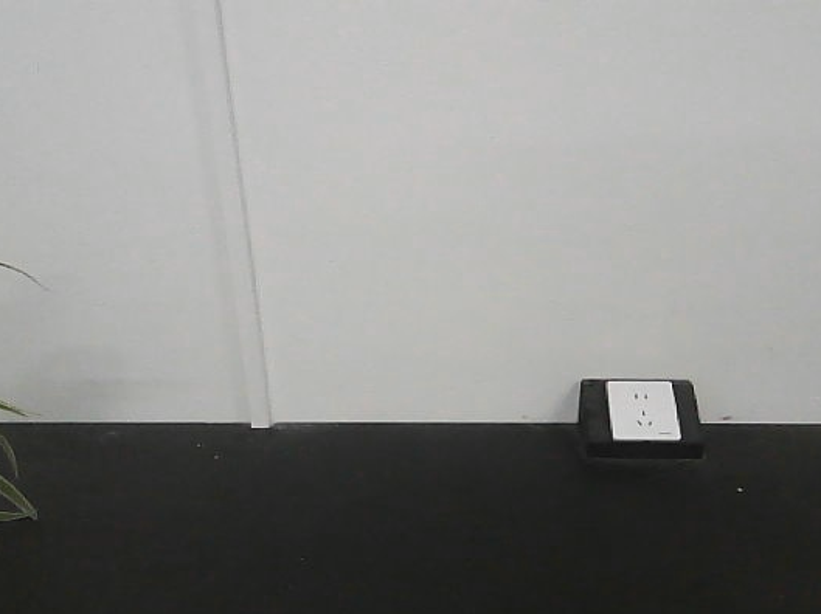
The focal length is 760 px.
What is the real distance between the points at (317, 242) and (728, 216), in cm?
50.7
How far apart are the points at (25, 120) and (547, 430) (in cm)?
74.2
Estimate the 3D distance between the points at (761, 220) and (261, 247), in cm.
61.9
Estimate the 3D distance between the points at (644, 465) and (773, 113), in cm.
44.3
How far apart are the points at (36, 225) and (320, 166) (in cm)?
36.3
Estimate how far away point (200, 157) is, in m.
0.913
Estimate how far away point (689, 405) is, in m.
1.001
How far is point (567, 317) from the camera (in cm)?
98.4
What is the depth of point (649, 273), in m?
0.960
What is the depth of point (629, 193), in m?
0.919
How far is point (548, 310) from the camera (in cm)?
98.4
